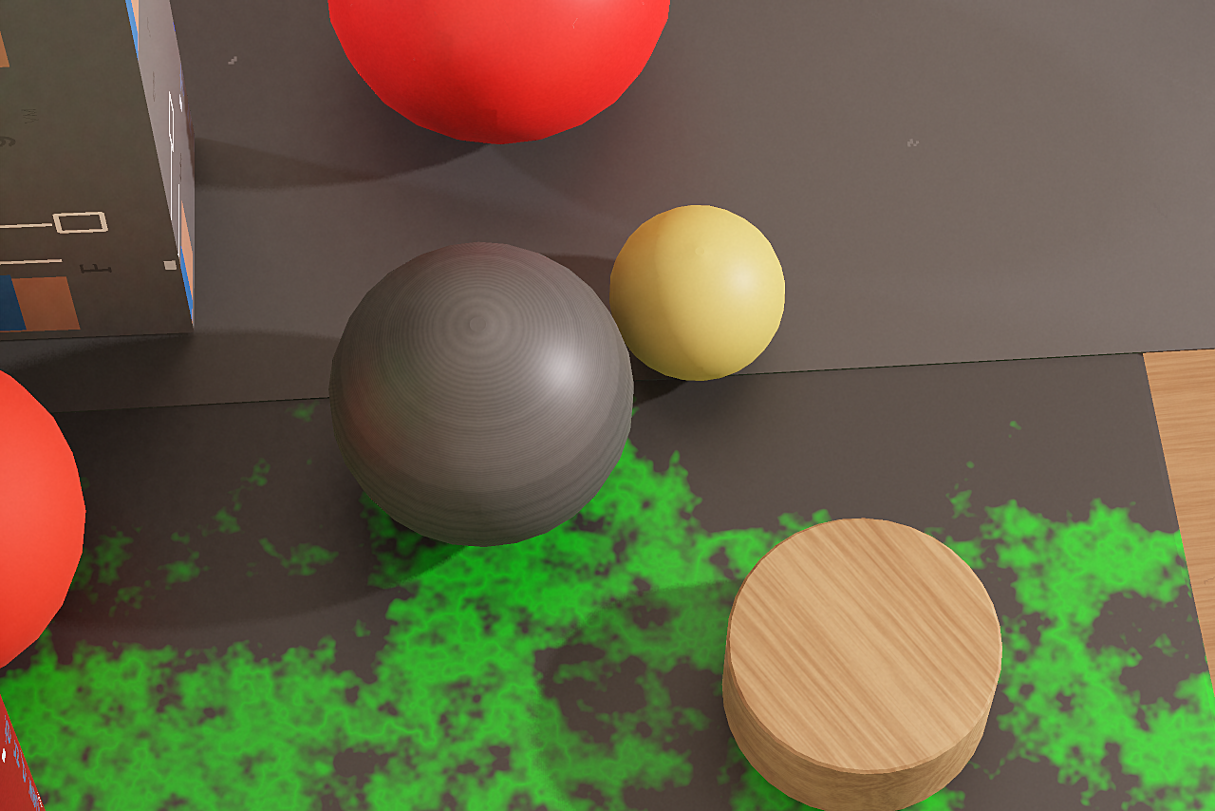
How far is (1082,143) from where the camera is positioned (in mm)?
864

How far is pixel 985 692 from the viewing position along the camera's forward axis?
2.541ft

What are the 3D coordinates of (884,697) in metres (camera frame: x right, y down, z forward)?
(0.059, 0.062, 0.774)

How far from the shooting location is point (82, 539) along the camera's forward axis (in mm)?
784

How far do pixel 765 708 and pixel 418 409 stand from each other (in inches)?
3.83

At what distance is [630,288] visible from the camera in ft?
2.66

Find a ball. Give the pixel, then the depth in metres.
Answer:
(481, 394), 0.763 metres

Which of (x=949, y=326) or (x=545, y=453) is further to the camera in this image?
(x=949, y=326)

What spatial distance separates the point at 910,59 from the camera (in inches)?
34.42

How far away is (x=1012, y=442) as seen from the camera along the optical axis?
83.1 centimetres

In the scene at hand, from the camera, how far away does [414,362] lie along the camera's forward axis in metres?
0.77

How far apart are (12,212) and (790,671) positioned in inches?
7.65

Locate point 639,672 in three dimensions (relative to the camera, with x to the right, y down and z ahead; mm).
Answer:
(7, 59, 805)

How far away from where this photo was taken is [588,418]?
0.77 metres

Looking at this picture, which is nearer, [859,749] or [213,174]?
[859,749]

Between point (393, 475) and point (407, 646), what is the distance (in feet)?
0.17

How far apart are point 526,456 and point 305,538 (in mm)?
74
